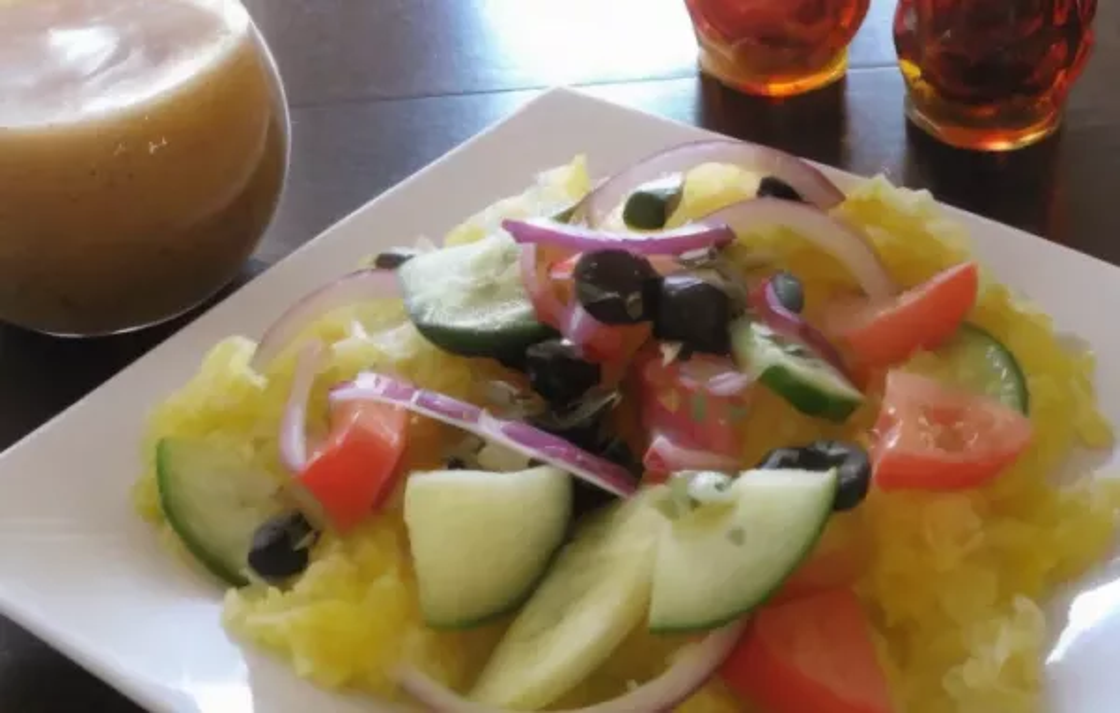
the drinking glass base @ (982, 133) ↔ the sliced red onion ring @ (488, 430) distance	236 mm.
the tomato wedge @ (943, 435) breadth	23 mm.
width across the cucumber slice @ (738, 547)	29 mm.
the sliced red onion ring @ (488, 430) distance to camera	460 mm.
